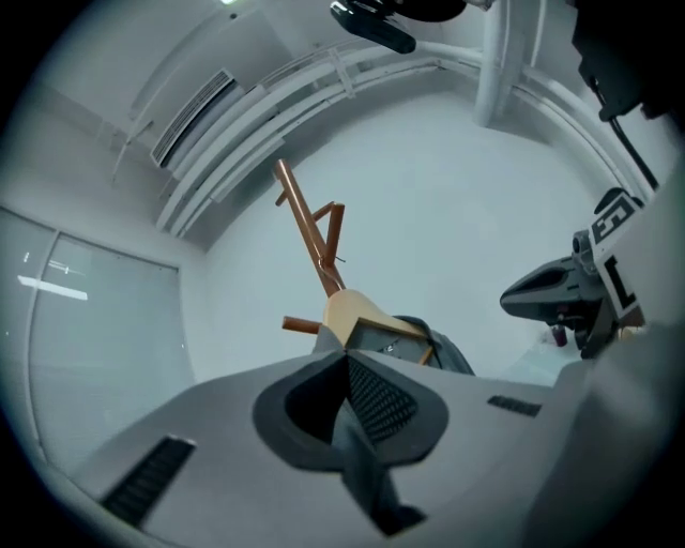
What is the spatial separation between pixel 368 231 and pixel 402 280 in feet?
1.011

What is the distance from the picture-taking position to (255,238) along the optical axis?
102.2cm

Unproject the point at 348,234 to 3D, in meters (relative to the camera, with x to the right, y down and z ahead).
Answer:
(0.021, -0.190, 0.851)

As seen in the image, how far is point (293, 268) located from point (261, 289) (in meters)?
0.250

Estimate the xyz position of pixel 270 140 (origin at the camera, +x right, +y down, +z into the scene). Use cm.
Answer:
(-46.4, -81.2, 79.7)

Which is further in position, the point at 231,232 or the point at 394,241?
the point at 231,232

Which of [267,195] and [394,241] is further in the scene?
[267,195]

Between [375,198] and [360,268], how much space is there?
411 millimetres

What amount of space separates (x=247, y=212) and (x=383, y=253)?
1.055m

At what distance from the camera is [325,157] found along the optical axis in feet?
3.358

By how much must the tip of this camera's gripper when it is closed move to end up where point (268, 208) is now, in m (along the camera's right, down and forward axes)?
(-0.556, -0.500, 0.945)

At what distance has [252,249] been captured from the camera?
1.004 metres

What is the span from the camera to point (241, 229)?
108.1cm

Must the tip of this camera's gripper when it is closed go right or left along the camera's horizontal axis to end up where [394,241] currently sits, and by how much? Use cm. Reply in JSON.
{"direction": "right", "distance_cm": 24.1}

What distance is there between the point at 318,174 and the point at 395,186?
20.67 inches

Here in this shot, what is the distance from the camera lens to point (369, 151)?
951 millimetres

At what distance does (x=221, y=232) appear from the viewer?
112.8 cm

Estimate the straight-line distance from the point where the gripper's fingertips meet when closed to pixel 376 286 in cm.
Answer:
66.2

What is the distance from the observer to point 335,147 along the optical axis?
102.5 centimetres

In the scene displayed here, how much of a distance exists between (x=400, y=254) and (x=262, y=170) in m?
1.299

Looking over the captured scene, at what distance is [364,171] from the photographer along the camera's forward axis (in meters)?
0.924

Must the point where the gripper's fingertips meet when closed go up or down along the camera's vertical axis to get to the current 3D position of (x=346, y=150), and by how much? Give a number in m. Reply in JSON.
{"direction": "up", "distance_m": 0.911}

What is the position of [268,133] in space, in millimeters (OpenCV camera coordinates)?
(-471, -848, 764)

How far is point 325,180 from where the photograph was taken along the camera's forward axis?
3.209 ft
